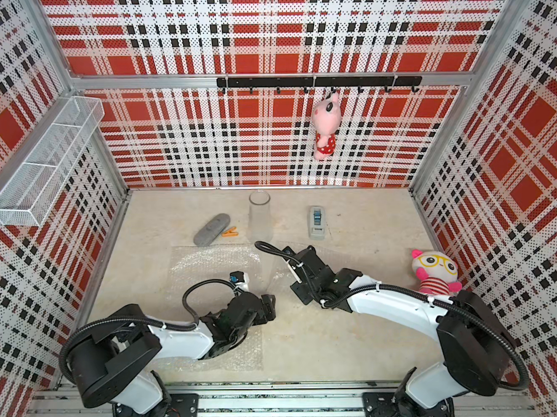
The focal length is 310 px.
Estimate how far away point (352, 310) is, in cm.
61.2
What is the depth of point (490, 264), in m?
0.88
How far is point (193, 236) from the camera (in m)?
1.08
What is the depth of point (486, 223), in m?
0.90
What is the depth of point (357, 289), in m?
0.59
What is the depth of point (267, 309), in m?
0.80
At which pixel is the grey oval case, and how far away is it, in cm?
(209, 232), 106.1 cm
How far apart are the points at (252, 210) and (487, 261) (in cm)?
70.3
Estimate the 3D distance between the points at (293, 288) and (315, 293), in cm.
14.2
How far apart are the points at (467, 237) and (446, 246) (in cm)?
10.8
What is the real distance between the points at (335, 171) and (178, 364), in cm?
89.2
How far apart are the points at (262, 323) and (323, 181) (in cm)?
70.2
